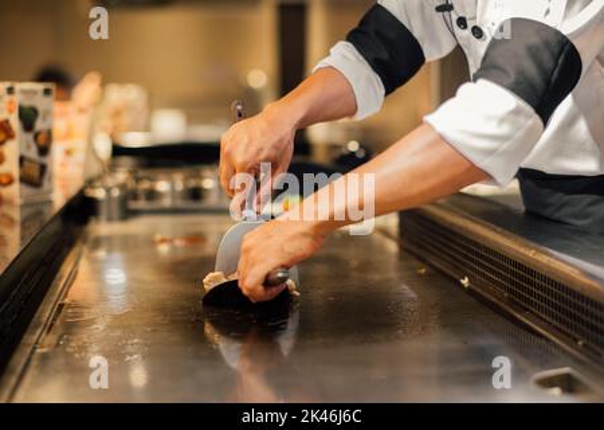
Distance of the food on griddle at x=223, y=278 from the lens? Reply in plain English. The food on griddle at x=223, y=278 appears at a camera distance of 5.4 feet.
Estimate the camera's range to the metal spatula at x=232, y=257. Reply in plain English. From the lens, the metal spatula at x=232, y=257 is about 5.5 feet away.
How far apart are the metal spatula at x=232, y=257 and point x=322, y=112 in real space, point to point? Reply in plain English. The straight-line distance between the metal spatula at x=232, y=257 and point x=322, y=112 is 0.8 feet.
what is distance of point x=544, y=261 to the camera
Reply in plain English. Point x=544, y=261 appears at a camera distance of 5.0 feet.
